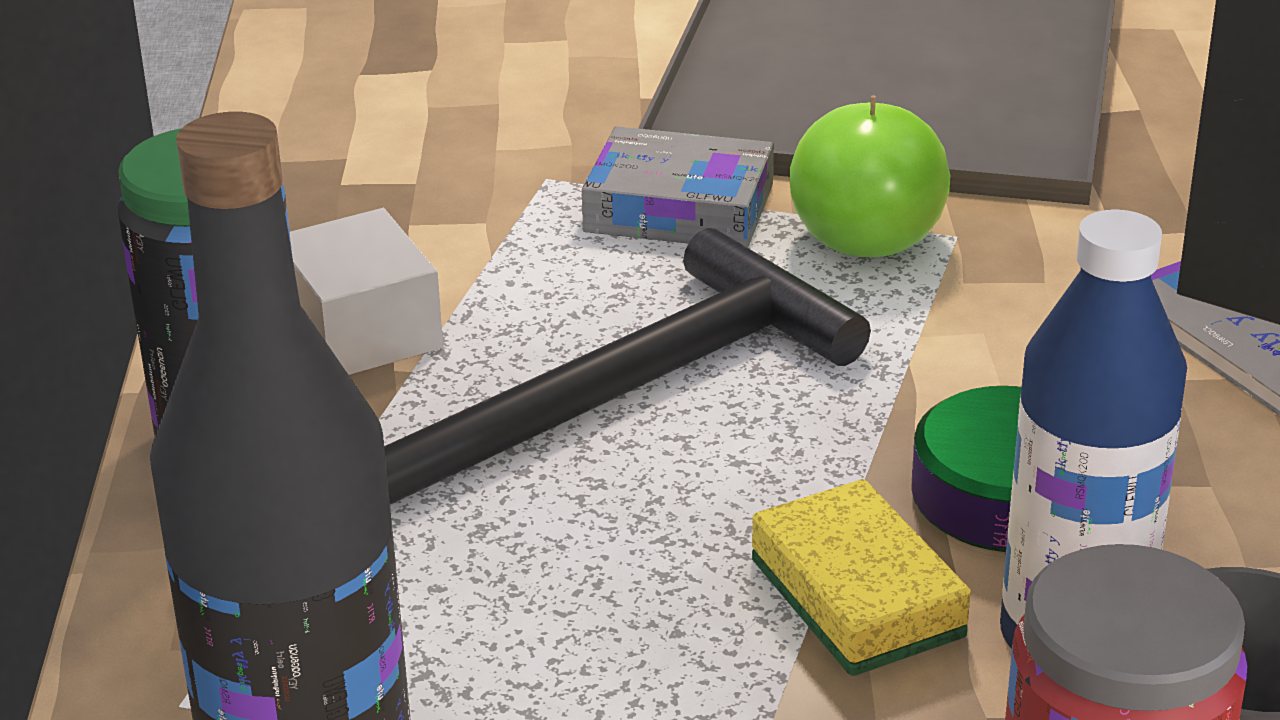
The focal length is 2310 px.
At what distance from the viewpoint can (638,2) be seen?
4.825ft

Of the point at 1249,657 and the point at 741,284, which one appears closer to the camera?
the point at 1249,657

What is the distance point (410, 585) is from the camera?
38.94 inches

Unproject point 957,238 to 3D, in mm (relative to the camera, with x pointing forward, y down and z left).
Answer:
(1222, -64, -168)

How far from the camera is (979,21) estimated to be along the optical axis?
143.3 cm

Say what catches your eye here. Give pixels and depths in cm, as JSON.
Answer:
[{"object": "hammer", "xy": [635, 361], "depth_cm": 109.2}, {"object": "box", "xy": [677, 185], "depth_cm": 121.8}]

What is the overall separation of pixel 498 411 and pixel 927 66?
452mm

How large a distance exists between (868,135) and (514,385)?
0.22 meters

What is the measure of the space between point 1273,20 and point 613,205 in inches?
15.98

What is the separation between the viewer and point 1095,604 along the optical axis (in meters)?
0.75

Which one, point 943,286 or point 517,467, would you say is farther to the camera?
point 943,286

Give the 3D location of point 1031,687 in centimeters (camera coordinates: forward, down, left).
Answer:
(74.6, 10.6, -12.6)

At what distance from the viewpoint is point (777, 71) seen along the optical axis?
1380 mm

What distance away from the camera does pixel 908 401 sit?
109.8 centimetres

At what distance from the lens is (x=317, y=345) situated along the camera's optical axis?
0.73m

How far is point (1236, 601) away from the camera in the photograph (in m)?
0.75

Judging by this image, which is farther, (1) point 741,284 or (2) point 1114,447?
(1) point 741,284

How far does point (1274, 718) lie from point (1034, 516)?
0.14 meters
